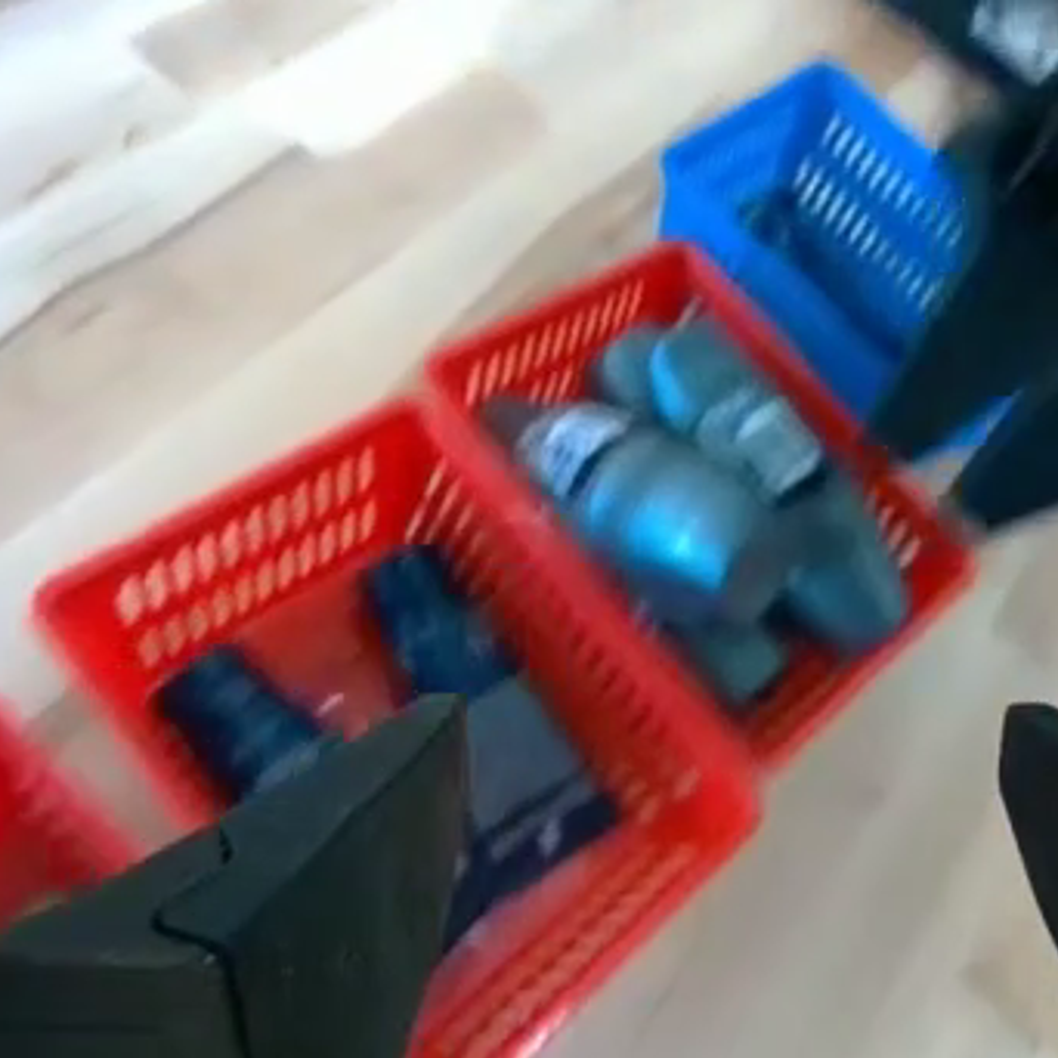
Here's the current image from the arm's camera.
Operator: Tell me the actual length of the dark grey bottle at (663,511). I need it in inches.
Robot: 4.0 inches.
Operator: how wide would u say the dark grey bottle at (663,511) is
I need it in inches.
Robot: 1.8 inches.
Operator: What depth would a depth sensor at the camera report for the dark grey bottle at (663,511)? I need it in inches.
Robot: 12.4 inches.
